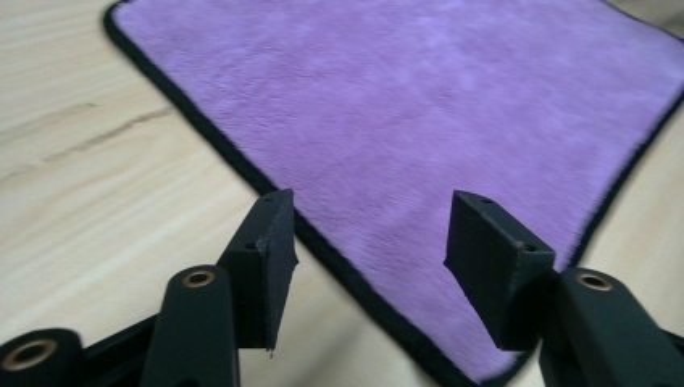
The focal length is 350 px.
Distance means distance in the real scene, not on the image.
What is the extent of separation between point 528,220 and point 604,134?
0.108m

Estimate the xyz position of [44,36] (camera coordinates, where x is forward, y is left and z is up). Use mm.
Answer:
(203, 174, 92)

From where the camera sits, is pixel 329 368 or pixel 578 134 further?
pixel 578 134

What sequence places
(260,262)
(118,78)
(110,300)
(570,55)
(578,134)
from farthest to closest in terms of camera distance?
(570,55) > (578,134) > (118,78) > (110,300) > (260,262)

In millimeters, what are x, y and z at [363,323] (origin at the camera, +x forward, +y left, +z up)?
(146, -9, -54)

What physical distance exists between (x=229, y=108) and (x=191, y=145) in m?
0.033

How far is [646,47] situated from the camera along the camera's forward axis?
31.5cm

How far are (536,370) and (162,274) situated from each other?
16.0cm

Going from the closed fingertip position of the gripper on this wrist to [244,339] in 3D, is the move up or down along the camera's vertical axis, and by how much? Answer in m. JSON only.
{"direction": "down", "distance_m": 0.024}

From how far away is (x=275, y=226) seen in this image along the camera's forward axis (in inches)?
3.21

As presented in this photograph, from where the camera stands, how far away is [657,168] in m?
0.228

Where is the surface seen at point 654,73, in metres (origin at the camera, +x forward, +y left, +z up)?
(0.292, -0.262, 0.101)

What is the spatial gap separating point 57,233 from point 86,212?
13 millimetres

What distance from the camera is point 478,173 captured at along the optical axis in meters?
0.201

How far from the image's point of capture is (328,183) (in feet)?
0.594

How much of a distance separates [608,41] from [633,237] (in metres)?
0.214

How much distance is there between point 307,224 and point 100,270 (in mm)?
86

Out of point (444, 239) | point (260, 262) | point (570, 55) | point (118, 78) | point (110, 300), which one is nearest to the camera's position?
point (260, 262)

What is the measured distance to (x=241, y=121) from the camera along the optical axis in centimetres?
19.3

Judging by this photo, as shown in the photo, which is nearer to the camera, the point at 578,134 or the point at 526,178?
the point at 526,178

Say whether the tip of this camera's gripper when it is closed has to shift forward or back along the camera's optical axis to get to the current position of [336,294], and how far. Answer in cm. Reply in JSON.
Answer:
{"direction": "forward", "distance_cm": 3.7}

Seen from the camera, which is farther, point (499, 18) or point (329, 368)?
point (499, 18)

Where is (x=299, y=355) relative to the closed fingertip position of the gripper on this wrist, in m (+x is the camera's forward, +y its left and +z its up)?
(0.022, 0.026, -0.055)

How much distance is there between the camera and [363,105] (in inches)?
8.49

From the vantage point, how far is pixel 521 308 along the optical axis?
0.073 m

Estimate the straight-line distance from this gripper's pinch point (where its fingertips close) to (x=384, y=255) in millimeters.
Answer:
56

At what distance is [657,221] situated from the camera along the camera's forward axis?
0.666 ft
